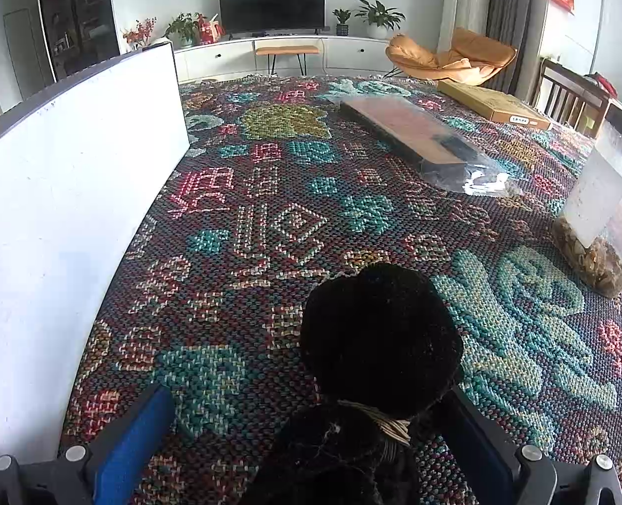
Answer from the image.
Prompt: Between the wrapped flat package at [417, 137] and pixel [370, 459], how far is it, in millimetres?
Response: 253

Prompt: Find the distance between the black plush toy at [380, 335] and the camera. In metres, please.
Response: 0.086

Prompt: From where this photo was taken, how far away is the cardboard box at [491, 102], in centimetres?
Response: 37.4

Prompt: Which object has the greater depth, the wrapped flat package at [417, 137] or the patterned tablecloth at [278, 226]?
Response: wrapped flat package

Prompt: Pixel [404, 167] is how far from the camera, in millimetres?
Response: 230

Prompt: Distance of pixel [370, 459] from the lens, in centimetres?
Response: 6.8

